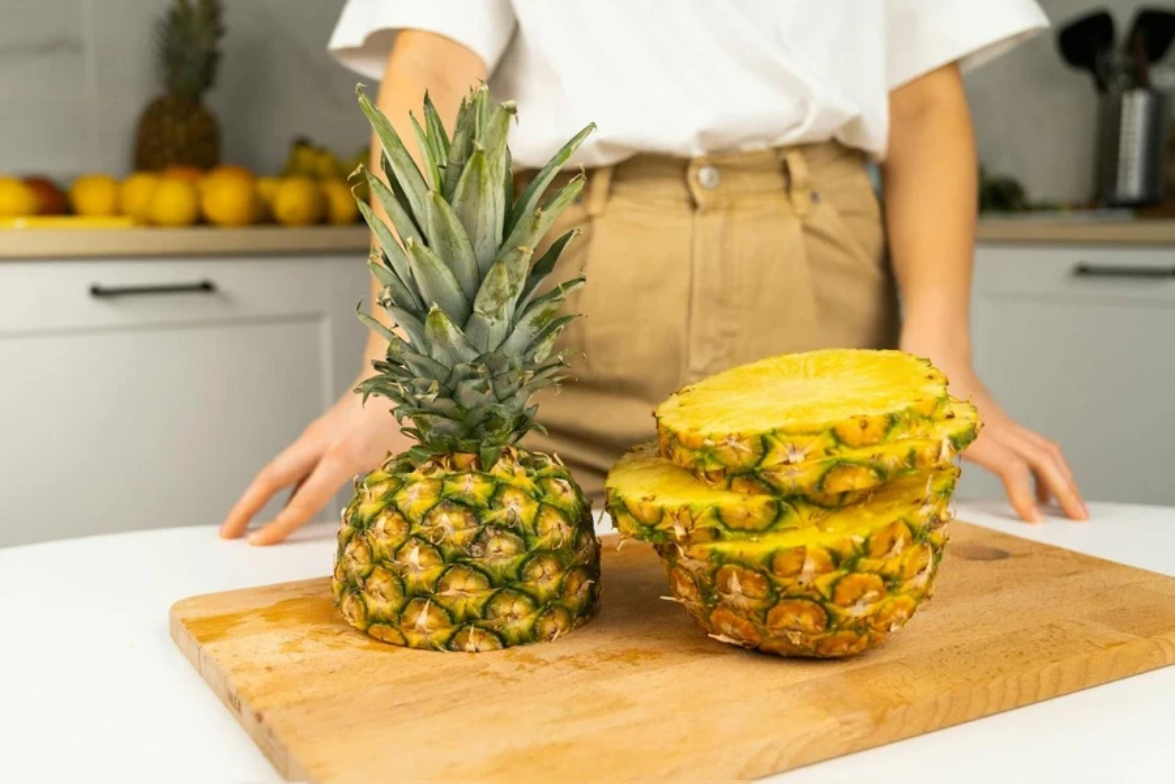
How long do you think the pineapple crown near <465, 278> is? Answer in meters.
Looks like 0.162 m.
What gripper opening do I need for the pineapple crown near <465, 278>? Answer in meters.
Best guess: 0.091 m.
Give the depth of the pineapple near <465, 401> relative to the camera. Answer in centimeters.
80.1 cm, roughly.
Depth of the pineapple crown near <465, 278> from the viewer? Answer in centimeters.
About 78.4 cm.
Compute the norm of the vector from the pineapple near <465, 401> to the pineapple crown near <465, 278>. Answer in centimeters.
It's about 5.7 cm.
